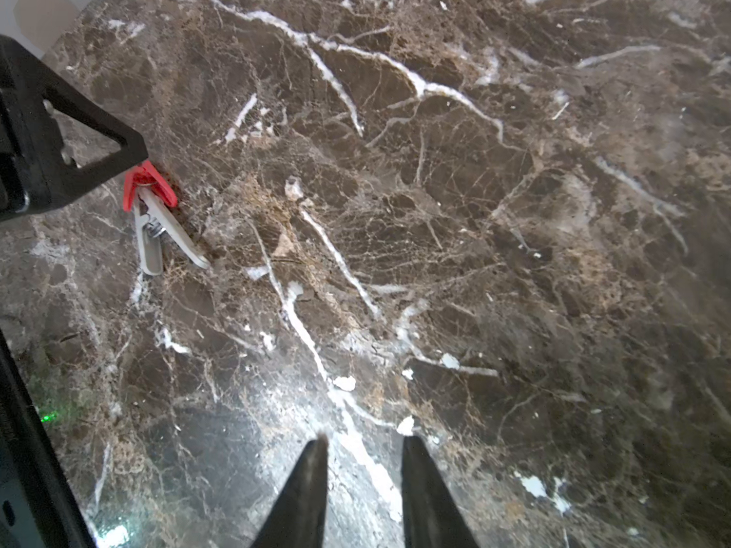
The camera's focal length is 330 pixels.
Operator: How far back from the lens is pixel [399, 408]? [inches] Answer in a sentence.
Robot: The camera is separated from pixel [399, 408] by 7.0 in.
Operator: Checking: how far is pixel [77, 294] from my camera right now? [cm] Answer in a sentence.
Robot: The camera is separated from pixel [77, 294] by 24.2 cm.
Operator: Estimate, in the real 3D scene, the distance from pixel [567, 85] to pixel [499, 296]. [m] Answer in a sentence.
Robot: Pixel [567, 85] and pixel [499, 296] are 0.122 m apart.
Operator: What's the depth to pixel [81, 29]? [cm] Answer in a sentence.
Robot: In camera coordinates, pixel [81, 29] has a depth of 29.8 cm.
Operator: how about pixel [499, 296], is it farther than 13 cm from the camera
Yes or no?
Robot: yes
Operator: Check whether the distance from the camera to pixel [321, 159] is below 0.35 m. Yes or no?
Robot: yes
